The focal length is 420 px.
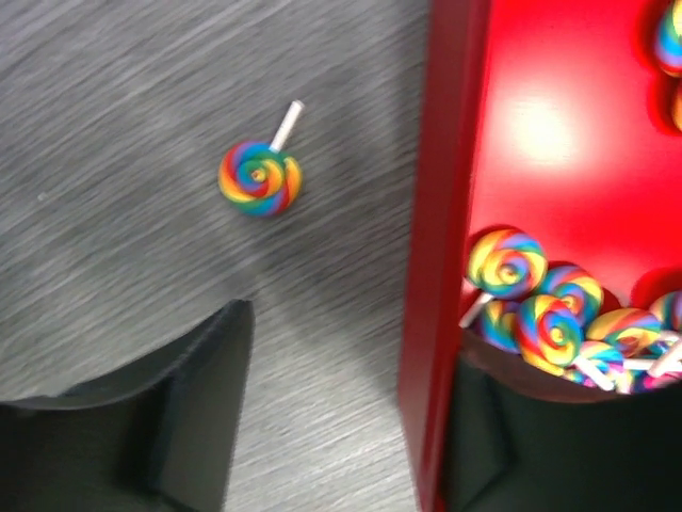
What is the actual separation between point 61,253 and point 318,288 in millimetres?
96

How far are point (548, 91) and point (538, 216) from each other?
0.04m

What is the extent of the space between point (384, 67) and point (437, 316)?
8.3cm

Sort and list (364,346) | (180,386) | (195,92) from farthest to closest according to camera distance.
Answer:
1. (364,346)
2. (195,92)
3. (180,386)

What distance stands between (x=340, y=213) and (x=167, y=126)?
0.07m

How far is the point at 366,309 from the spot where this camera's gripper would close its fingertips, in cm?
1.6

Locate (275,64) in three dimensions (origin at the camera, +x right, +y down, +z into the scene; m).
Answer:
(-0.022, -0.063, 0.136)

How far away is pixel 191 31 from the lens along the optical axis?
133 mm

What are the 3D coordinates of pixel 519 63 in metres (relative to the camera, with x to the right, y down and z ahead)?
(0.056, -0.062, 0.132)

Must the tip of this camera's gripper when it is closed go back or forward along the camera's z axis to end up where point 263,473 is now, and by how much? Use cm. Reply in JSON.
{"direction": "forward", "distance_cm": 3.0}

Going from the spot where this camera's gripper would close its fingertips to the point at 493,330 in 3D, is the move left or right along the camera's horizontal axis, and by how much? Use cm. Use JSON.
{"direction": "right", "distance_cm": 5.7}

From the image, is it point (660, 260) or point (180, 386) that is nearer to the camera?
point (180, 386)

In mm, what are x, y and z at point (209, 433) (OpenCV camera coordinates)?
(-29, 39, 92)

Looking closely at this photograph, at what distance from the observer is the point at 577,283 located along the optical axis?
145 mm

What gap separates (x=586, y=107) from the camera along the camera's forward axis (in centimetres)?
13.5

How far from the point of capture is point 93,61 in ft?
0.44

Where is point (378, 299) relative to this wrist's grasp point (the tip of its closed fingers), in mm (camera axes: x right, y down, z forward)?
(17, -3, 9)

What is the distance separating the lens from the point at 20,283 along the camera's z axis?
0.513 ft

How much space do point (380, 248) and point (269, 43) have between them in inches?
3.06

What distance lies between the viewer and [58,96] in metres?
0.14

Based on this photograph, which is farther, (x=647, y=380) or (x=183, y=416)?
(x=647, y=380)

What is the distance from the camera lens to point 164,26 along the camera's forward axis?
0.13 metres

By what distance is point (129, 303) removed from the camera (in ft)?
0.52

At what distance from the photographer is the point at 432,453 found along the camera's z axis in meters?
0.11

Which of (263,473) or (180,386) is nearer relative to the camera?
(180,386)

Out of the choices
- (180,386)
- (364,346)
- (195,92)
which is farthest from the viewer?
(364,346)

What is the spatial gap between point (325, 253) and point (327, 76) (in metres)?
0.06
